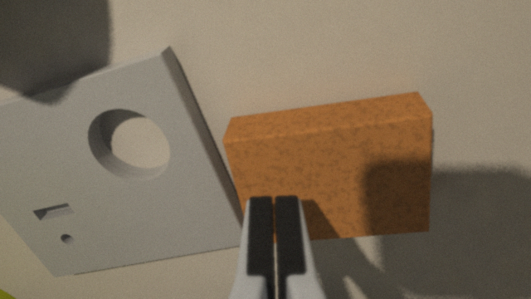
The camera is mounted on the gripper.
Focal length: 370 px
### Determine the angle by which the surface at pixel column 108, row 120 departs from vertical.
90 degrees

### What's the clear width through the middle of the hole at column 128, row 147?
0.029 m

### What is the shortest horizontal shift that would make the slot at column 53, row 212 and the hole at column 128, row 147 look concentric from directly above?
0.050 m

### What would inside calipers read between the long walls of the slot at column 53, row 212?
0.005 m

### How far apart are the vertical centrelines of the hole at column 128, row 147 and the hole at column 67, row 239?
0.059 m

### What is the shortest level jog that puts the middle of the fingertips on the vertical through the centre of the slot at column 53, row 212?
0.094 m

